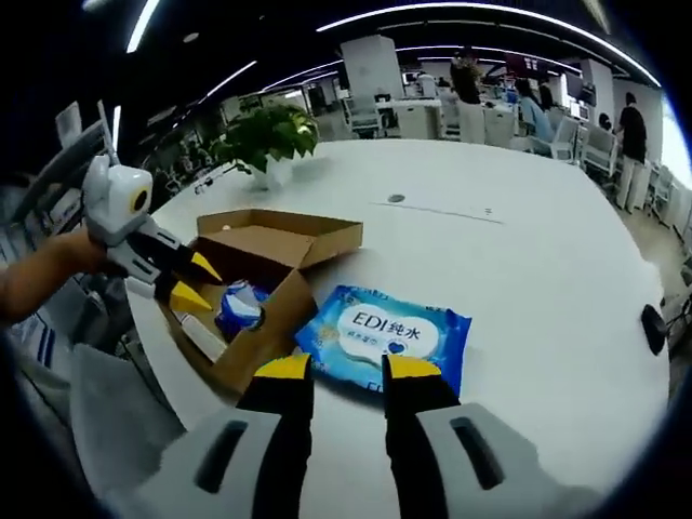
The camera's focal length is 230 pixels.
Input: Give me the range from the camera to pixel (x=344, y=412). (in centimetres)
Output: Approximately 20.0 cm.
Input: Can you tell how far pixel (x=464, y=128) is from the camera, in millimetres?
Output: Maybe 2090 mm.
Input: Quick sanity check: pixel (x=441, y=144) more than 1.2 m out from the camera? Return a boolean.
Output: false
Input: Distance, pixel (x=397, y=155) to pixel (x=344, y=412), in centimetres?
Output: Somewhere around 78.7 cm.
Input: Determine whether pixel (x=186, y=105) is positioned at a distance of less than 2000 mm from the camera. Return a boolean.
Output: false
